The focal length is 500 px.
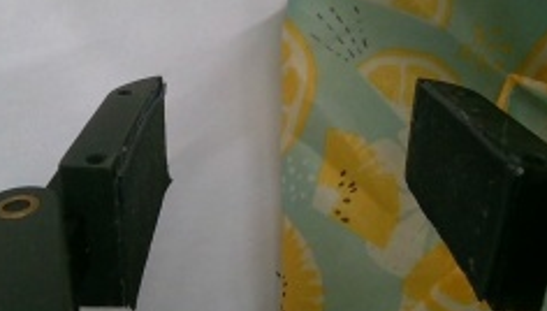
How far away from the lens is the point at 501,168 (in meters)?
0.07

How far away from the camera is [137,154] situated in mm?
82

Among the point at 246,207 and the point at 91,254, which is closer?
the point at 91,254

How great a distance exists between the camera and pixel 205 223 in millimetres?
143

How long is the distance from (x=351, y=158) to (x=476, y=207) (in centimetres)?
5.7

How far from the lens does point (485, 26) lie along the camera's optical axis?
0.406ft

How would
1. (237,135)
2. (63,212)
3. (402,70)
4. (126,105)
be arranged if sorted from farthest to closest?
(237,135) → (402,70) → (126,105) → (63,212)

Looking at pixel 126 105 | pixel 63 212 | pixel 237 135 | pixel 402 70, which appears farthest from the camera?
pixel 237 135

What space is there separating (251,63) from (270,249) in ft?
0.19

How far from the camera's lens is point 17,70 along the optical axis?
5.19 inches

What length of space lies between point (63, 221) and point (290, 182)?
3.24 inches

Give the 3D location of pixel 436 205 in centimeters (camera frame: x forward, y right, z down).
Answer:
(9.4, 2.9, 0.9)

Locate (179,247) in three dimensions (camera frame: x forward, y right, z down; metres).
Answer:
(0.138, -0.026, 0.025)

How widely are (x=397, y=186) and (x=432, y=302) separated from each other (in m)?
0.03

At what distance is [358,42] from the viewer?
0.14 m

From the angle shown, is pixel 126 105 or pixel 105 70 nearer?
pixel 126 105

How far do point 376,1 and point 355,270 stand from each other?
71mm

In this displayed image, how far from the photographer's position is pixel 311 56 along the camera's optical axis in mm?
144

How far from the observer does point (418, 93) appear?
0.10 meters

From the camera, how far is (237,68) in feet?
0.53

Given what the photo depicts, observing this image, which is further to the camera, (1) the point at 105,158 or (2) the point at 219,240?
(2) the point at 219,240

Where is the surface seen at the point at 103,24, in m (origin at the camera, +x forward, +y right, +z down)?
(0.146, -0.052, -0.039)
